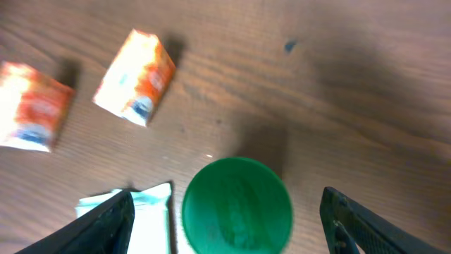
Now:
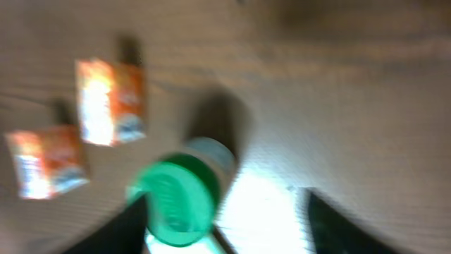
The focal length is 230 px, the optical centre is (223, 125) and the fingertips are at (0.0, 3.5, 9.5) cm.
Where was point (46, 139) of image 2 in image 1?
[41, 83]
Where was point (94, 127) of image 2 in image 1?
[111, 90]
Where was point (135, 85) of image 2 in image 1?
[167, 77]
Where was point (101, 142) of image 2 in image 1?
[107, 108]
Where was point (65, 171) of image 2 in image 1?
[36, 128]
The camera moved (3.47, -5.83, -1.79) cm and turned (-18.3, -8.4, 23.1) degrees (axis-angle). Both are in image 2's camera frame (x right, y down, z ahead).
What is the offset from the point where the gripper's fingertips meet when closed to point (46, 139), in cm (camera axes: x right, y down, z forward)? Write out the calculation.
Match in image 1: (41, 83)
Lens distortion: small
With the camera's turn undone = (41, 83) rotated by (18.3, 8.4, -23.1) degrees = (66, 80)
Parallax in y = 80 - 139 = -59 px
Pixels from centre = 80 - 125 = -45 px
Depth = (focal length * move down - pixels from centre * move ahead) / parallax = (230 * (-5.83) - (-45) * (-1.79)) / (-59) = (-1340.9 - 80.55) / (-59) = -1421.45 / (-59) = 24.1 cm
Right of the camera: about -18.9 cm
Down from the camera: about 1.4 cm
Offset = (right, down, depth) - fingertips = (-18.9, 1.4, 24.1) - (0.0, 3.5, 9.5) = (-18.9, -2.1, 14.6) cm
Would closing now pinch that exact spot? no
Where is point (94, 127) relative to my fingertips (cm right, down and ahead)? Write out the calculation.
Match in image 1: (111, 90)
Lens distortion: small
With the camera's turn undone = (111, 90) rotated by (18.3, 8.4, -23.1) degrees = (124, 58)
Parallax in y = 58 - 127 = -69 px
Pixels from centre = 58 - 125 = -67 px
Depth = (focal length * move down - pixels from centre * move ahead) / parallax = (230 * (-5.83) - (-67) * (-1.79)) / (-69) = (-1340.9 - 119.93) / (-69) = -1460.83 / (-69) = 21.2 cm
Right of the camera = (x - centre x) * depth / focal length = (94 - 223) * 21.2 / 230 = -11.9 cm
Down from the camera = (y - centre y) * depth / focal length = (127 - 125) * 21.2 / 230 = 0.2 cm
Offset = (right, down, depth) - fingertips = (-11.9, 0.2, 21.2) - (0.0, 3.5, 9.5) = (-11.9, -3.3, 11.7) cm
Would closing now pinch that exact spot? no
